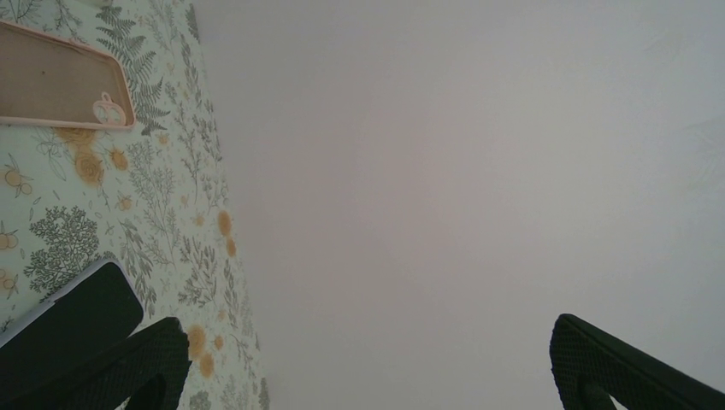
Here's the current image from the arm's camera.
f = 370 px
Query: The surface at [261, 88] to the pink phone case at [64, 81], how far?
(A) 56 cm
(B) 20 cm
(C) 28 cm
(D) 40 cm
Result: (C)
Query: How far into the scene is the surface at [181, 269], counting from the camera?
(A) 95 cm
(B) 138 cm
(C) 45 cm
(D) 65 cm
Result: (C)
Query: At what distance from the camera does the surface at [674, 348] appear?
(A) 111 cm
(B) 481 cm
(C) 231 cm
(D) 54 cm
Result: (D)
Query: What is the distance between the camera and the pink phone case at [64, 81]?
(A) 69 cm
(B) 15 cm
(C) 7 cm
(D) 32 cm
Result: (D)
Query: Depth estimate for the surface at [433, 241], please.
(A) 101 cm
(B) 180 cm
(C) 56 cm
(D) 31 cm
Result: (C)
